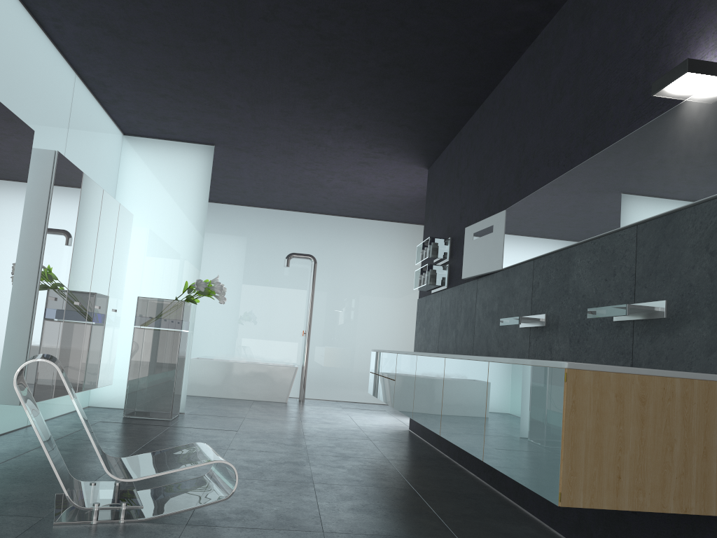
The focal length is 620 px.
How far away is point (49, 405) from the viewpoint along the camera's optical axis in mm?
6907

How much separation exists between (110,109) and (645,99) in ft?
21.4

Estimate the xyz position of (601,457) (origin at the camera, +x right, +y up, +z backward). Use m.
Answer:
(0.95, -0.69, -2.43)

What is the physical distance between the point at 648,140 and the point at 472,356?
59.8 inches

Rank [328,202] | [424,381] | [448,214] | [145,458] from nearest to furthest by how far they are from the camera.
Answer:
[145,458] → [424,381] → [448,214] → [328,202]

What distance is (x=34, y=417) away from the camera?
344cm

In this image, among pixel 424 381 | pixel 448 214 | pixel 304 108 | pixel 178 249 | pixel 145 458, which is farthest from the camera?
pixel 178 249

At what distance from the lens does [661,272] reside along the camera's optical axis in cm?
310

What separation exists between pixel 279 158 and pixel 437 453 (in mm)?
4894

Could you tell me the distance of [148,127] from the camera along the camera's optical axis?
8.34 metres

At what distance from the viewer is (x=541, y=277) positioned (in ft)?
15.1

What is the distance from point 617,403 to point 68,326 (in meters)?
5.36

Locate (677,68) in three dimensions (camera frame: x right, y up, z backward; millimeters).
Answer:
(1455, 977, -2832)

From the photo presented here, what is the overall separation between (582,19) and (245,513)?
4.01 meters

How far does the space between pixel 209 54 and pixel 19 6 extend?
1627mm

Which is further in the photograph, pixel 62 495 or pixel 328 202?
pixel 328 202

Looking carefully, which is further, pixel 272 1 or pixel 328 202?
pixel 328 202

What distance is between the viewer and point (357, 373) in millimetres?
12599

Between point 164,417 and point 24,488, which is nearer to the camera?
point 24,488

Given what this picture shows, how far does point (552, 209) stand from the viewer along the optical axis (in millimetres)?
4470

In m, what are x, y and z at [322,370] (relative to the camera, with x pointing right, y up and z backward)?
(-0.73, -1.77, -12.53)

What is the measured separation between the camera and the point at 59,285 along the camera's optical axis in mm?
5794

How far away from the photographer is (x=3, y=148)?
446 cm
